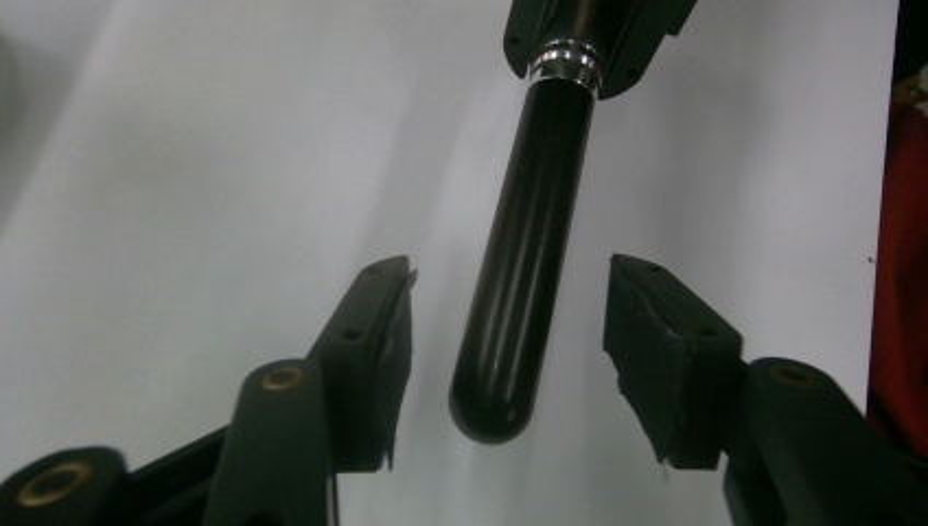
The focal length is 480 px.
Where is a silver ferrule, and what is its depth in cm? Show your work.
Pixel: (565, 60)
Endpoints: (537, 59), (601, 73)
Apparent size = √((601 − 537)² + (73 − 59)²) = 66 px
True size ≈ 1.6 cm
Distance from the camera = focal length × true size ÷ apparent size = 480 × 1.6 ÷ 66 = 11.6 cm
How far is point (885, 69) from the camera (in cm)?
19.3
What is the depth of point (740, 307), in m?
0.163
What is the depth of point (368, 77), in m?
0.171
